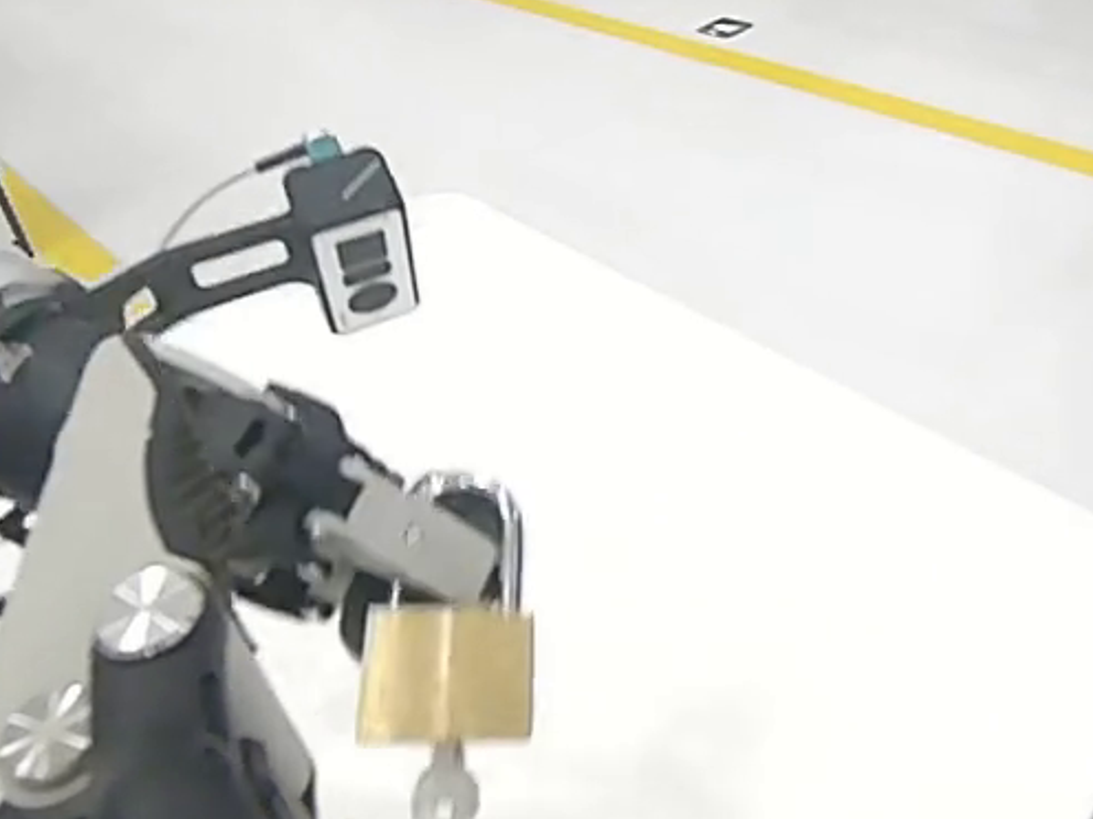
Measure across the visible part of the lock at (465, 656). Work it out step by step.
Physical span ≈ 4.2 cm
Edges: (364, 656), (532, 656)
Span in the image = 532 - 364 = 168 px
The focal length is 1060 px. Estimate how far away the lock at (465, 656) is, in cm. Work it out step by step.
Depth = focal length × physical span / span in the image = 1060 × 4.2 / 168 = 26.5 cm
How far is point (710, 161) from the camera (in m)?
2.302
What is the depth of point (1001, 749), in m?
0.417
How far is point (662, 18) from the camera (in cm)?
305.9
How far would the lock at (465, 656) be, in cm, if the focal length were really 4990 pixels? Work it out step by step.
Depth = focal length × physical span / span in the image = 4990 × 4.2 / 168 = 124.8 cm
